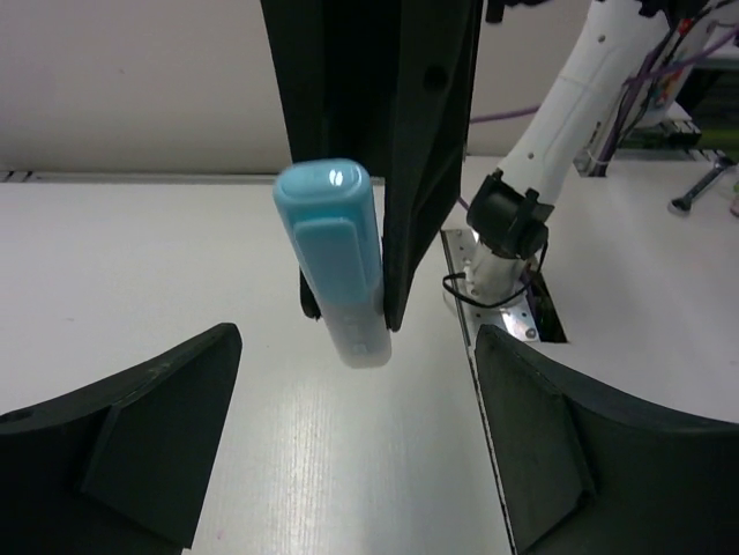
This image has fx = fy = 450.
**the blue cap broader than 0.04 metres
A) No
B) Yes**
A) No

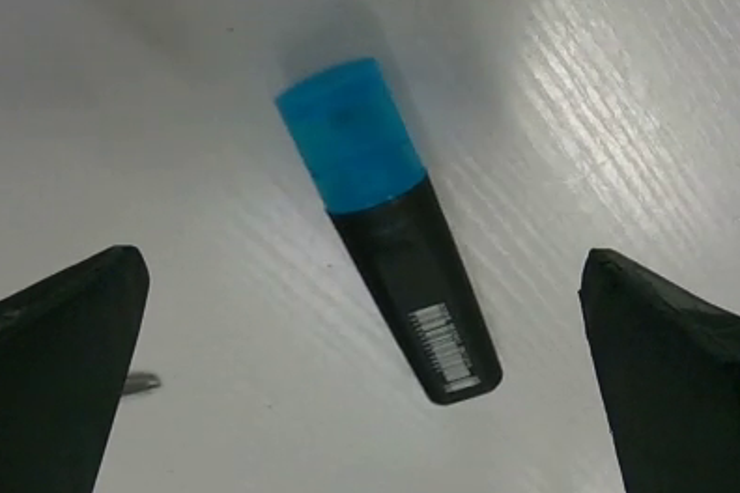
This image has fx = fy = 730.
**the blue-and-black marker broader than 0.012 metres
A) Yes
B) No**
A) Yes

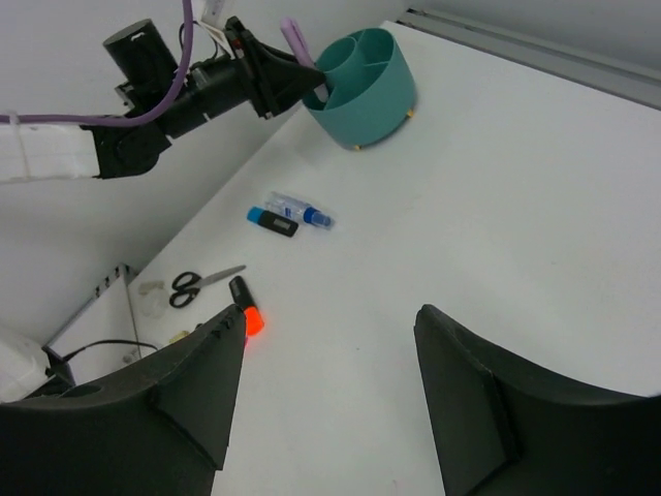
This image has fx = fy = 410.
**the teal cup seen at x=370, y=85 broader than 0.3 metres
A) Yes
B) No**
B) No

